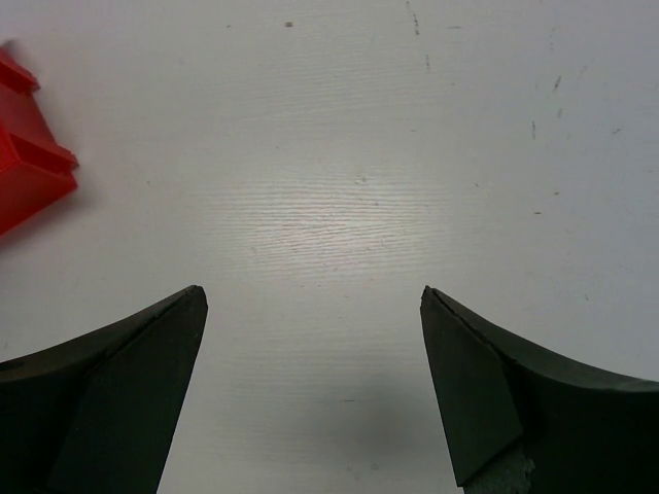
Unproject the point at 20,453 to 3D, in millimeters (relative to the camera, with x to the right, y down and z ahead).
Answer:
(-49, 32, 63)

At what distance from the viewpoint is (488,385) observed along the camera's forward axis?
3.48 inches

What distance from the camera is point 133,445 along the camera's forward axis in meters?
0.097

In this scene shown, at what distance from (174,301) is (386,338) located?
21.9cm

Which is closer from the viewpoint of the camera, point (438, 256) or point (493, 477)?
point (493, 477)

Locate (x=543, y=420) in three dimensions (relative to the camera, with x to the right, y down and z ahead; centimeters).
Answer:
(3.6, 2.8, 6.7)

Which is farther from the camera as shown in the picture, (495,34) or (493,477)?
(495,34)

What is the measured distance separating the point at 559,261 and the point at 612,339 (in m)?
0.068

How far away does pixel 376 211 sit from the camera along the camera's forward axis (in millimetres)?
329

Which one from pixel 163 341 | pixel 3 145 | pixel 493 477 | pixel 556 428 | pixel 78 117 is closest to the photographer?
pixel 556 428

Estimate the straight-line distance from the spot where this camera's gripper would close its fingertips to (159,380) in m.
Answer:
0.059

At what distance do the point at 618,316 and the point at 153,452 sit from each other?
328 millimetres

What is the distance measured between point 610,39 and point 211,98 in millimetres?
337

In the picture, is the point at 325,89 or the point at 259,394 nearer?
the point at 259,394

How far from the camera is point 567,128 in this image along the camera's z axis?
0.321 m

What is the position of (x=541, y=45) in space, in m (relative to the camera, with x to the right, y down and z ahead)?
(0.175, -0.172, 0.331)

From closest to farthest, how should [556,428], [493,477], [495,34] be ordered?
[556,428], [493,477], [495,34]

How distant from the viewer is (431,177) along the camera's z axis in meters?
0.327

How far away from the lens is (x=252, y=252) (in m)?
0.335

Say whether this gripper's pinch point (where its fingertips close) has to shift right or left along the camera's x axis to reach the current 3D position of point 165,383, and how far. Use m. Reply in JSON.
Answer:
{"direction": "left", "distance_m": 0.041}

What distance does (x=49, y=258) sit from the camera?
0.353 meters

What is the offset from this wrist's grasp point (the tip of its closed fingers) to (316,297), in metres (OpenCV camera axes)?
(-0.004, 0.019, 0.176)

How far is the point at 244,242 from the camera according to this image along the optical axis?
1.105 feet

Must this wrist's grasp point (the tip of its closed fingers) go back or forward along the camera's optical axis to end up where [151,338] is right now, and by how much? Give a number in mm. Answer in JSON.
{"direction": "back", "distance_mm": 44}

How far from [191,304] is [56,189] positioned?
28.9 cm

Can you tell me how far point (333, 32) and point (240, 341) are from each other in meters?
0.276

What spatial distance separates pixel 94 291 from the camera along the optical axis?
0.345 metres
